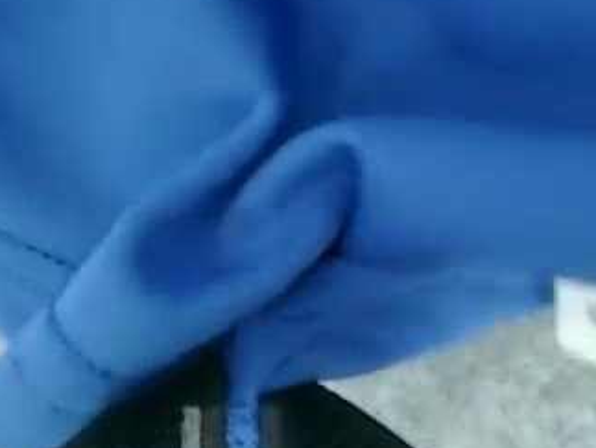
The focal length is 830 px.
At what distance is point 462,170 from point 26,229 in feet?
0.191

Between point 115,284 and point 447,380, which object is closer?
point 115,284

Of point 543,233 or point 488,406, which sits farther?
point 488,406

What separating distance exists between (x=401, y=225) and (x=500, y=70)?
0.077ft

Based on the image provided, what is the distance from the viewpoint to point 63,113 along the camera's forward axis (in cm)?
10.9

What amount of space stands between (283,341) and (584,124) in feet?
0.161

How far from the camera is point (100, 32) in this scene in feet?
0.345

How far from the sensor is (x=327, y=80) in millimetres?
108

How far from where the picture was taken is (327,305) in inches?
4.49

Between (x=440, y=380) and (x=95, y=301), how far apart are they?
0.054m

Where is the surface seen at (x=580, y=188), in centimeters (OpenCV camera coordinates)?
(3.5, -0.4, 10.3)

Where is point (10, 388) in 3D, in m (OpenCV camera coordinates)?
(-0.040, 0.023, 0.115)

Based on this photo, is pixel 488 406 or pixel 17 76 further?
pixel 488 406

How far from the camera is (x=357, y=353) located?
0.117 m

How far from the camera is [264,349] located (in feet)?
0.384

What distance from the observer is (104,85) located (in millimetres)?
108

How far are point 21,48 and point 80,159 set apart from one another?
0.016 metres

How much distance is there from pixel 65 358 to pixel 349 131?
0.160ft

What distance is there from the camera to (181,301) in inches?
4.26

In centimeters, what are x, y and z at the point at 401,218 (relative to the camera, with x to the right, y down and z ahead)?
(1.3, -0.1, 10.5)

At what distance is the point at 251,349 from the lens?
117 mm
